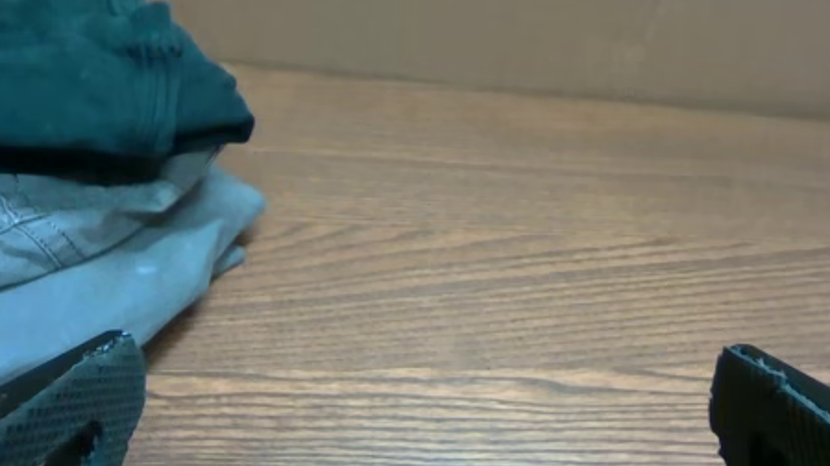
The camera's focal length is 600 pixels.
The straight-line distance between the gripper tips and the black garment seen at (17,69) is 23.0 centimetres.
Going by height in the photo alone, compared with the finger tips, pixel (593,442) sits lower.
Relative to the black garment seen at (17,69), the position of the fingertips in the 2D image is lower.
